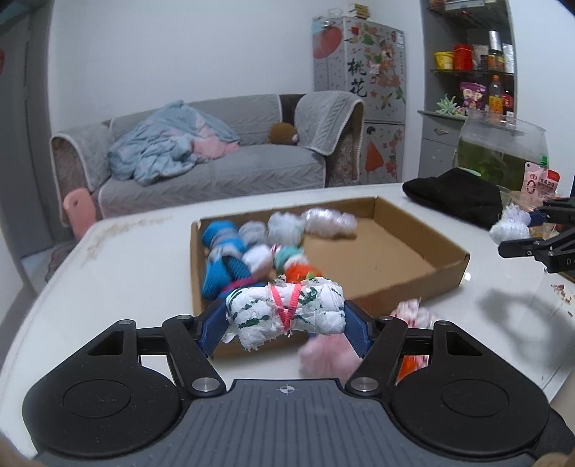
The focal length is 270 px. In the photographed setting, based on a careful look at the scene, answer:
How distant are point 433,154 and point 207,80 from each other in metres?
1.582

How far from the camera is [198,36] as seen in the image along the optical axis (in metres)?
1.374

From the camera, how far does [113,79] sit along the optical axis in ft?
4.288

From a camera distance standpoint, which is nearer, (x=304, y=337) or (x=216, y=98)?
(x=304, y=337)

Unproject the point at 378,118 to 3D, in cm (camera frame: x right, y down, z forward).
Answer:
(58.9, -80.9, 154.5)

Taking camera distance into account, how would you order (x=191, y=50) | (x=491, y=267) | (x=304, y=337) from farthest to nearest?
(x=191, y=50) → (x=491, y=267) → (x=304, y=337)

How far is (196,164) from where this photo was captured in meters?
1.304

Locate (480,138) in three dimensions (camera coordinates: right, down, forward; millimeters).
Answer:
(520, -282, 546)

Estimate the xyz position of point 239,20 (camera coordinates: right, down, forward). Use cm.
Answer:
(-34.2, -157.8, 139.7)

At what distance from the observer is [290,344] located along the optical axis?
0.248 metres

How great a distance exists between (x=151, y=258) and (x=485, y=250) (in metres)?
0.572

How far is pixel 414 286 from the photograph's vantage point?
0.266 metres

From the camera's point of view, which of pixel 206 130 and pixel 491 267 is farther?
pixel 206 130

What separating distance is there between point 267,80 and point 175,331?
1.982m

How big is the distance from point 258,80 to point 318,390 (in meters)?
2.000

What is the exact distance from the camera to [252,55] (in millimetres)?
1553

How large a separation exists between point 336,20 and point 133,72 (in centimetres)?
138.3

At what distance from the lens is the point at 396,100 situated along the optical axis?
1.517m

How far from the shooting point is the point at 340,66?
139.3 cm

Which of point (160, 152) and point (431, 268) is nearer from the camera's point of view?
point (431, 268)

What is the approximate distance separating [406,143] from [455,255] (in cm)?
166.4

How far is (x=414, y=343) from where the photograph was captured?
0.286 feet

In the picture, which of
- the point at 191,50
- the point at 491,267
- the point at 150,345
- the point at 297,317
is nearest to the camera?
the point at 150,345
